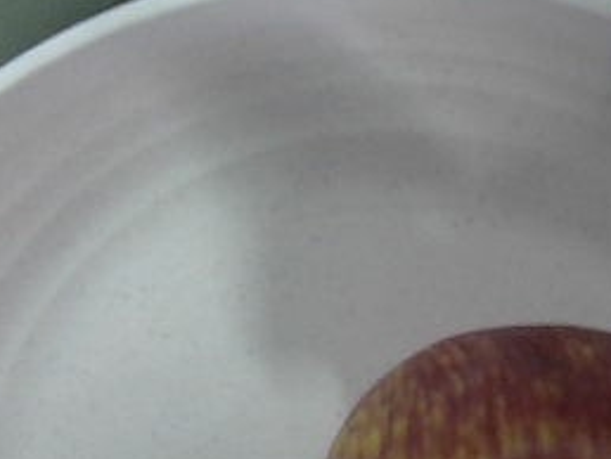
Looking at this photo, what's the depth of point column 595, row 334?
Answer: The camera is 0.144 m from point column 595, row 334.
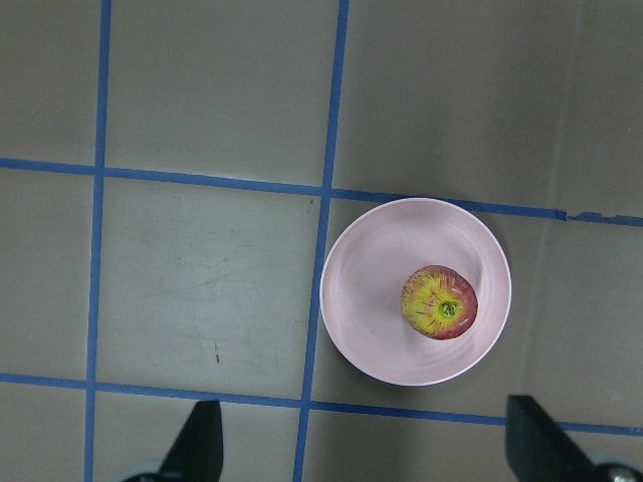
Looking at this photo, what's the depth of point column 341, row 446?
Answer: The camera is 0.532 m from point column 341, row 446.
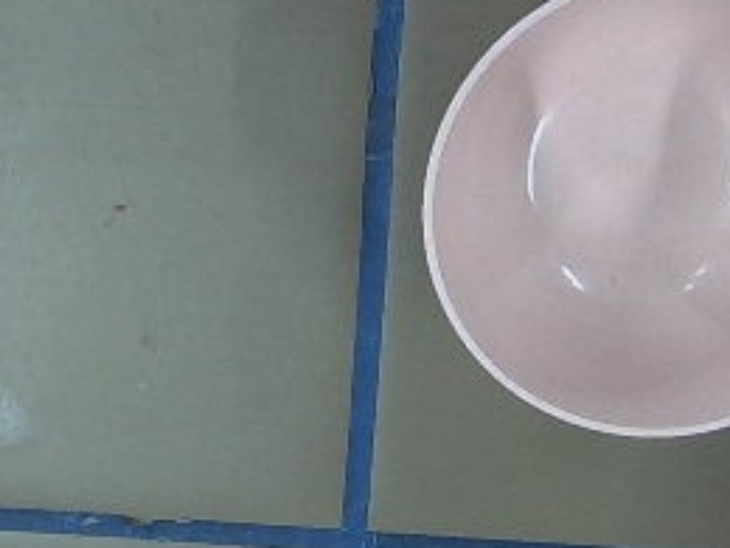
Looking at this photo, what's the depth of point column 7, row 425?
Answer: The camera is 0.502 m from point column 7, row 425.
